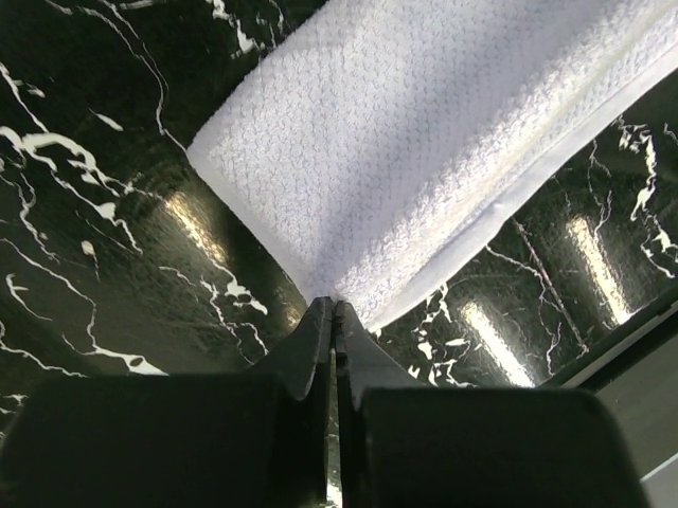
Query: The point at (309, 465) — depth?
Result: 63 millimeters
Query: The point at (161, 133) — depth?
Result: 182 millimeters
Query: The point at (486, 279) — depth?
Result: 246 millimeters
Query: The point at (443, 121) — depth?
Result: 176 millimeters
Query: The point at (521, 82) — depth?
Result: 172 millimeters
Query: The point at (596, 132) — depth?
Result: 218 millimeters
